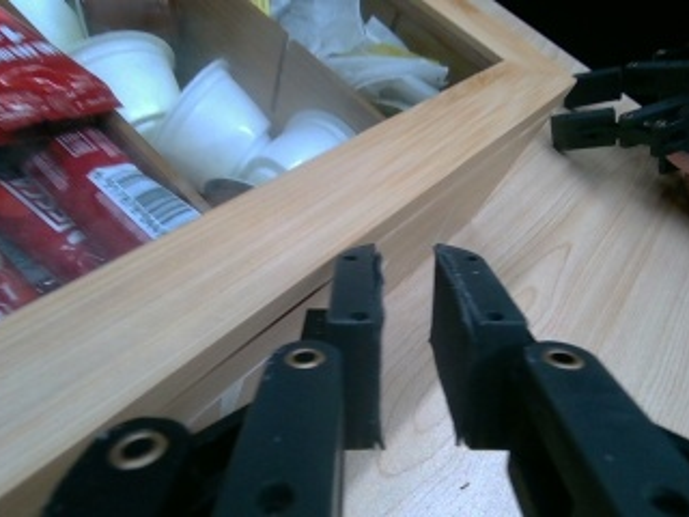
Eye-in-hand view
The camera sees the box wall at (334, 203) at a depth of 4.2 inches.
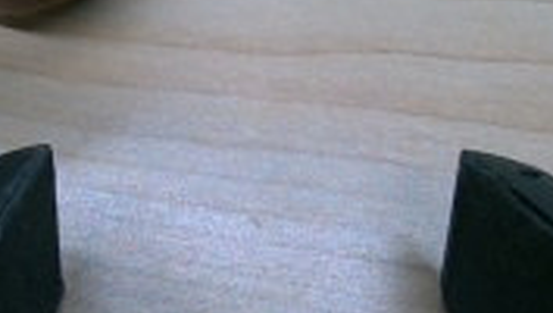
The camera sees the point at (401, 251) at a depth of 4.4 inches.
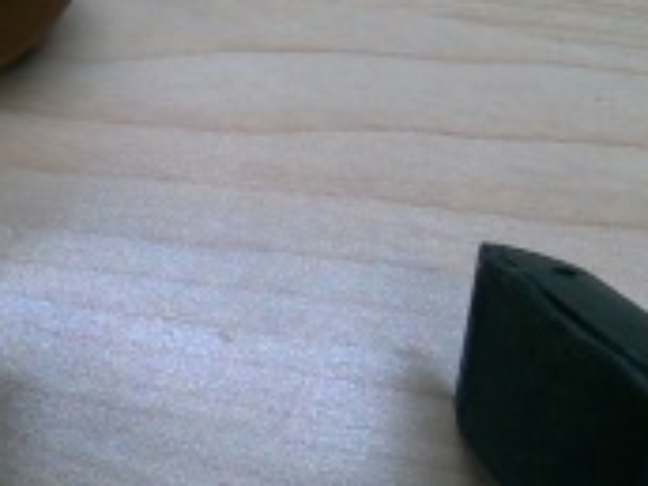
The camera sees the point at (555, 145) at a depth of 5.4 inches.
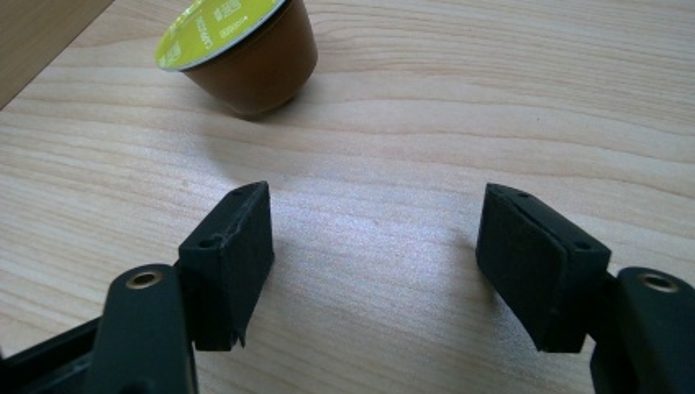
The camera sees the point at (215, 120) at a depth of 5.1 inches.
